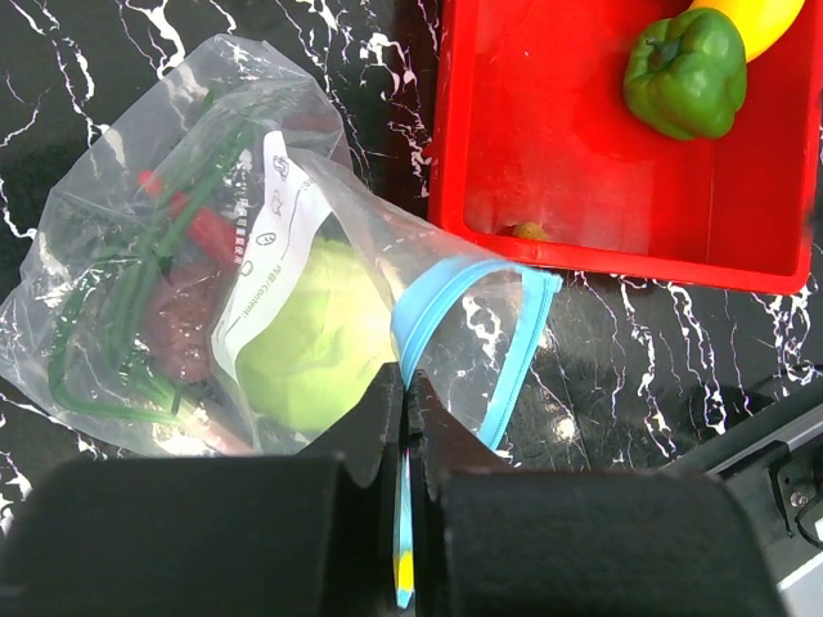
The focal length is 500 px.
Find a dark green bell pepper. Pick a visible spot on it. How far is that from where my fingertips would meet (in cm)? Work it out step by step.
Where the fingertips would meet: at (406, 378), depth ≈ 14.9 cm
Dark green bell pepper: at (684, 82), depth ≈ 34.6 cm
Forward = object depth − fingertip depth = 34.6 − 14.9 = 19.7 cm
Right of the fingertips ≈ 19.1 cm
Down from the fingertips ≈ -18.0 cm
Total distance = √(forward² + right² + down²) = √(19.7² + 19.1² + (-18.0)²) = 32.8 cm
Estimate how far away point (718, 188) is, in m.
0.422
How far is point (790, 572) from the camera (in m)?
0.470
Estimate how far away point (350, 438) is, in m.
0.091
